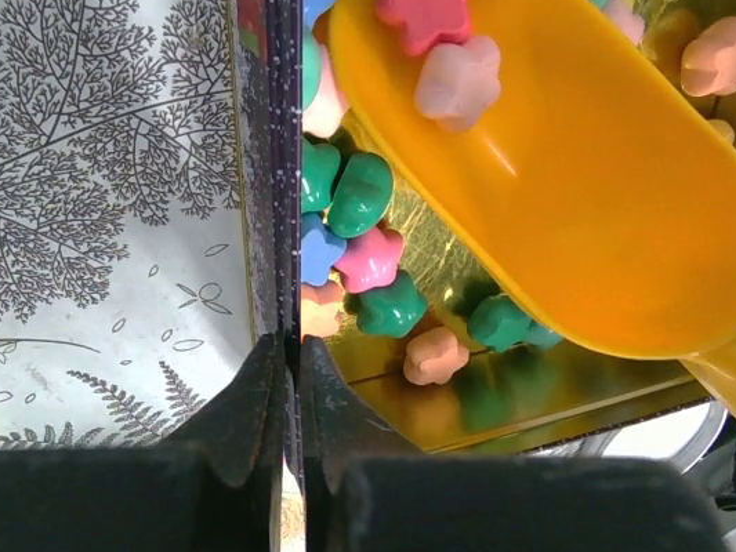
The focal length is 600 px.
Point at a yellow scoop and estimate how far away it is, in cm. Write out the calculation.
Position in the image: (591, 191)
Opposite edges: (548, 326), (731, 148)
Size in pixels = √((731 - 548)² + (326 - 148)²) = 255 px
Real size ≈ 5.5 cm
Depth = focal length · real size / size in pixels = 600 · 5.5 / 255 = 12.9 cm
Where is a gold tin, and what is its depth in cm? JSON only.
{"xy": [526, 399], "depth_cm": 20.5}
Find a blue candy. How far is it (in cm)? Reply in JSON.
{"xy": [323, 247], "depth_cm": 16.9}
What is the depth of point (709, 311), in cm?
13.2
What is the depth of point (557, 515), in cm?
3.2
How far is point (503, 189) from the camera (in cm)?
14.6
